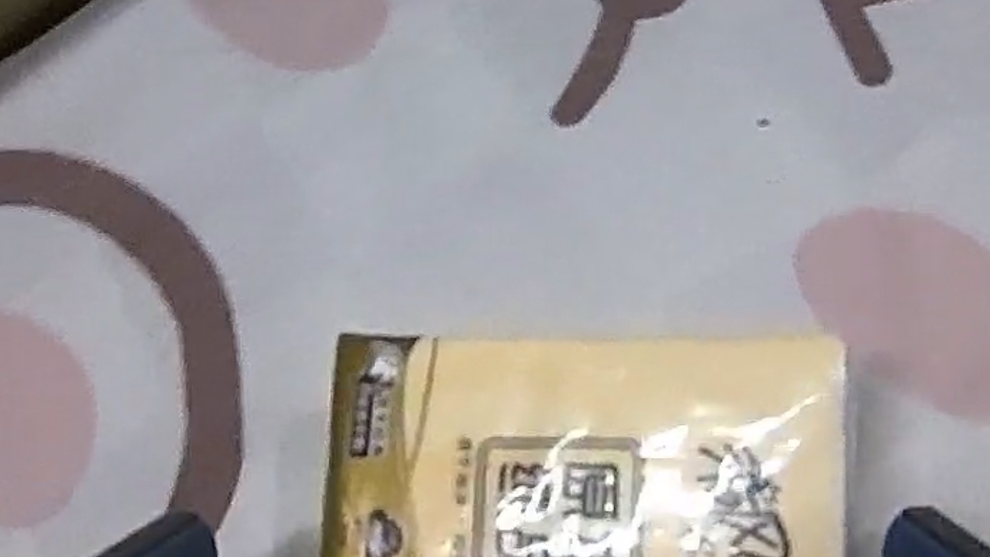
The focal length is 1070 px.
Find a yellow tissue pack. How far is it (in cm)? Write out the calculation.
Position in the image: (555, 530)
Edges: (323, 516), (843, 539)
Apparent size = sqrt((843 - 323)^2 + (539 - 516)^2) = 521 px
Physical size: about 6.5 cm
Depth = focal length * physical size / apparent size = 1070 * 6.5 / 521 = 13.3 cm
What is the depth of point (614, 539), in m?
0.124
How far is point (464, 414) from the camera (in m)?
0.132
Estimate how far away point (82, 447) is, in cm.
18.2
